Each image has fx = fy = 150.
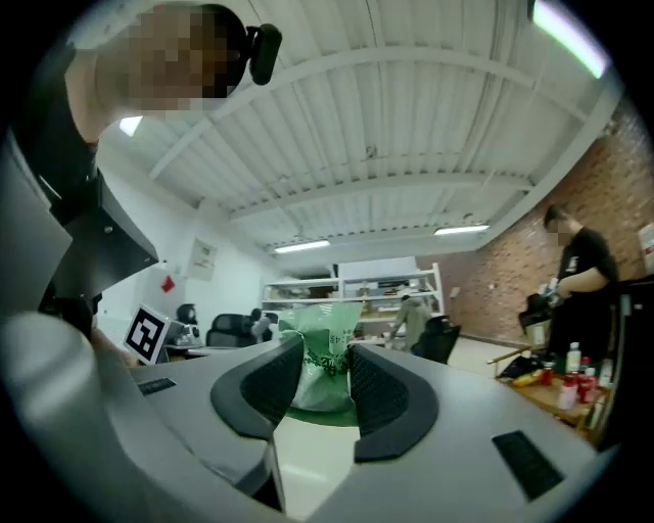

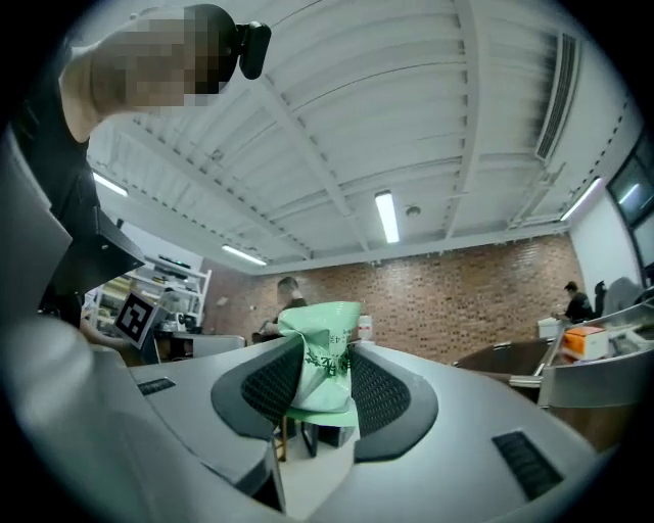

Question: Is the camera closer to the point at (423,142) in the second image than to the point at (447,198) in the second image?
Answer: Yes

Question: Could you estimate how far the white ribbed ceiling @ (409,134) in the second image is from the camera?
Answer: The white ribbed ceiling @ (409,134) in the second image sits about 1.48 metres away.

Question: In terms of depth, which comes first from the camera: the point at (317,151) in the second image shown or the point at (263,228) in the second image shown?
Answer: The nearer one is the point at (317,151) in the second image shown.

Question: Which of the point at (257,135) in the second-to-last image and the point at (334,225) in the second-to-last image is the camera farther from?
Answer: That would be the point at (334,225) in the second-to-last image.

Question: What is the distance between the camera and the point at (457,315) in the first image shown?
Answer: The depth is 4.77 metres.

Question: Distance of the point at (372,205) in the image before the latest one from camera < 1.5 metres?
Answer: No

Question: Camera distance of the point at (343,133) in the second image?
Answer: About 1.64 metres.

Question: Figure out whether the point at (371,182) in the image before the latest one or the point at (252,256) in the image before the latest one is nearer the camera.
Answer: The point at (371,182) in the image before the latest one is nearer the lens.

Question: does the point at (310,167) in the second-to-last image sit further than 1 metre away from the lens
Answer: Yes

